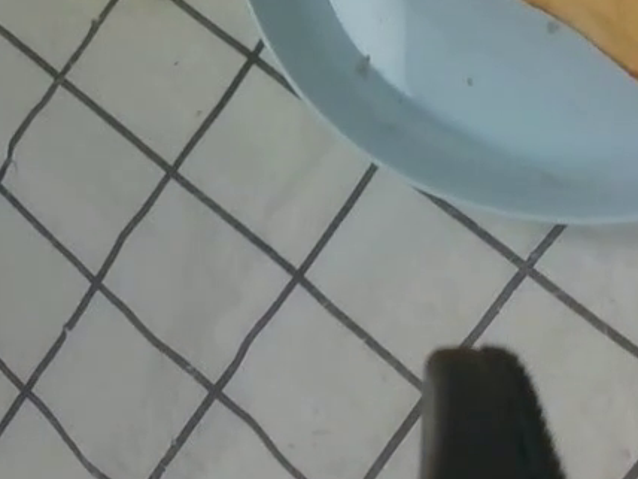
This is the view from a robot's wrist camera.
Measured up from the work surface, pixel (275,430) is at 0.0 cm.
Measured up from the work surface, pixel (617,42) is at 1.6 cm.
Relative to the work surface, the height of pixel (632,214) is 1.7 cm.
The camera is 33.9 cm above the work surface.
